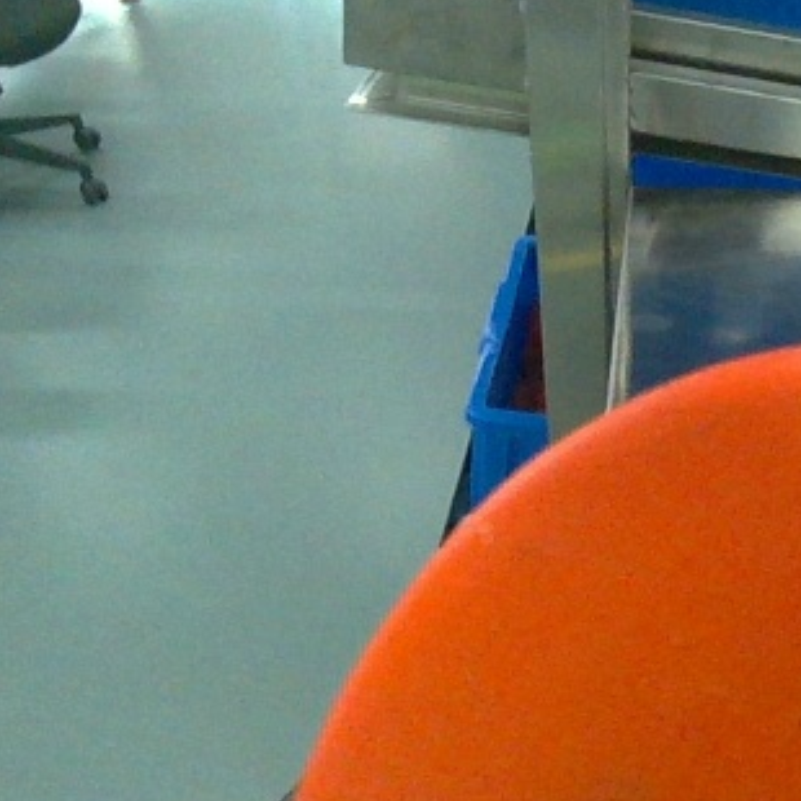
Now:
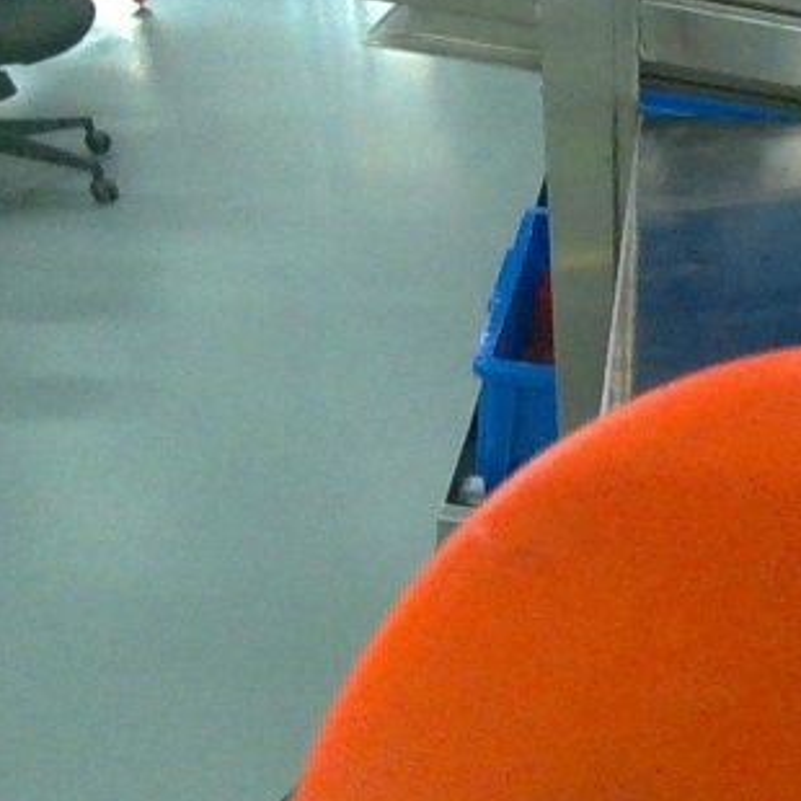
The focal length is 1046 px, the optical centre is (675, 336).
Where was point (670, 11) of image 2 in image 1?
[661, 82]
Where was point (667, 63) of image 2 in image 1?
[658, 133]
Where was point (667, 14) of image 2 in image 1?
[659, 84]
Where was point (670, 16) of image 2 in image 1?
[662, 87]
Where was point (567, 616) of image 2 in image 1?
moved
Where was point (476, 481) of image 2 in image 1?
hidden
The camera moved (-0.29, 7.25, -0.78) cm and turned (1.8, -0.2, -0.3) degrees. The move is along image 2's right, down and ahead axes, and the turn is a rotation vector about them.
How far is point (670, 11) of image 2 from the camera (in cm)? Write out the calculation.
Match in image 1: (661, 82)
Lens distortion: small
Without the rotation = (661, 82) rotated by (-1.8, 0.2, 0.3) degrees = (666, 116)
Parallax in y = 116 - 11 = 105 px
Pixels from centre = 116 - 336 = -220 px
Depth = (focal length × move down - pixels from centre × move ahead) / parallax = (1046 × 7.25 - (-220) × (-0.78)) / 105 = (7583.5 - 171.6) / 105 = 7411.9 / 105 = 70.6 cm
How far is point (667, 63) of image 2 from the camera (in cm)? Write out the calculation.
Match in image 1: (658, 133)
Lens distortion: small
Without the rotation = (658, 133) rotated by (-1.8, 0.2, 0.3) degrees = (663, 167)
Parallax in y = 167 - 63 = 104 px
Pixels from centre = 167 - 336 = -169 px
Depth = (focal length × move down - pixels from centre × move ahead) / parallax = (1046 × 7.25 - (-169) × (-0.78)) / 104 = (7583.5 - 131.82) / 104 = 7451.68 / 104 = 71.7 cm
